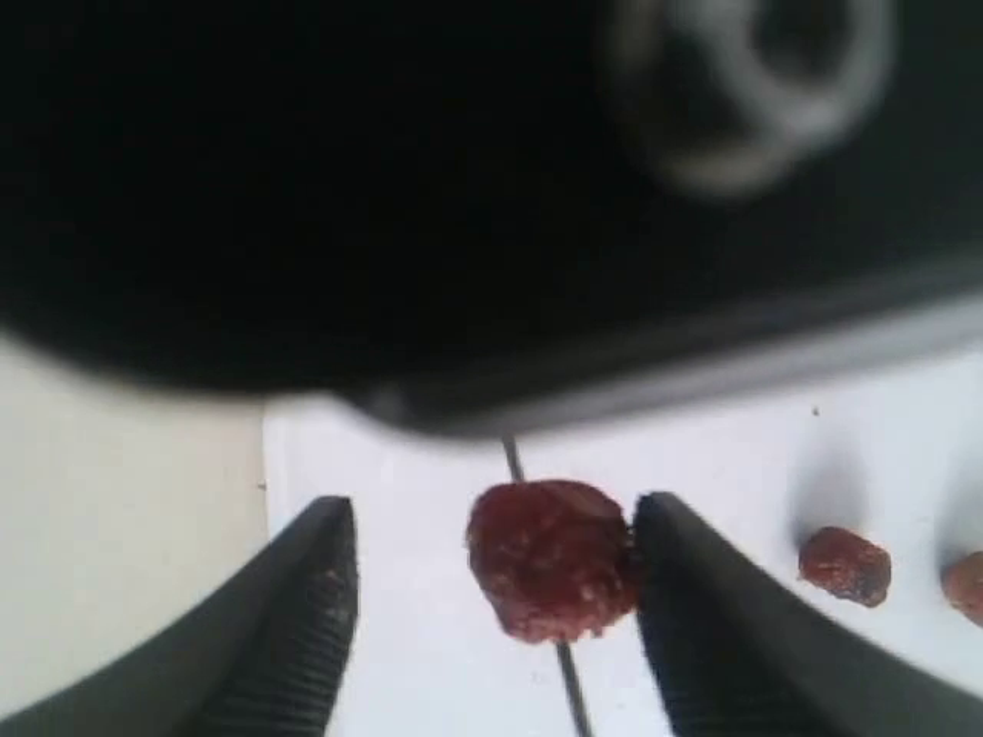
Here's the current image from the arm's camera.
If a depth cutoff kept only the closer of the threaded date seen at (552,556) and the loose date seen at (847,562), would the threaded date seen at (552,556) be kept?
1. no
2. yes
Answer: 2
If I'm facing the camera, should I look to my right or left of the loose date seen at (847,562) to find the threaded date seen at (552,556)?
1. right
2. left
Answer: 1
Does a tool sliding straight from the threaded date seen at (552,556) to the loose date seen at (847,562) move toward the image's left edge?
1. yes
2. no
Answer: 2
